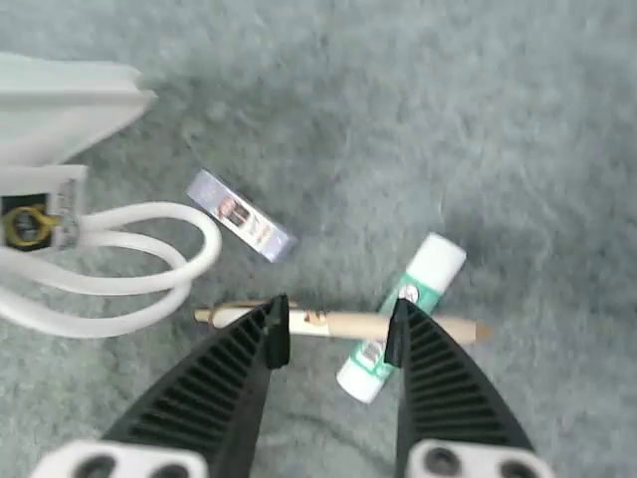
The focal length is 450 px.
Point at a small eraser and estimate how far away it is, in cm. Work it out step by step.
Location: (222, 203)
Edges: (192, 181), (287, 252)
Span in the image = sqrt((287 - 192)^2 + (252 - 181)^2) = 119 px
Actual span ≈ 6.5 cm
Depth = focal length * actual span / span in the image = 450 * 6.5 / 119 = 24.6 cm
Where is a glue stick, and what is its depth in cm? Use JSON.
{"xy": [436, 263], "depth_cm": 19.9}
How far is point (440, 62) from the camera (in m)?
0.23
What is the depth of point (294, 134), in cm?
24.0
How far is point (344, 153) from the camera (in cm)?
23.3
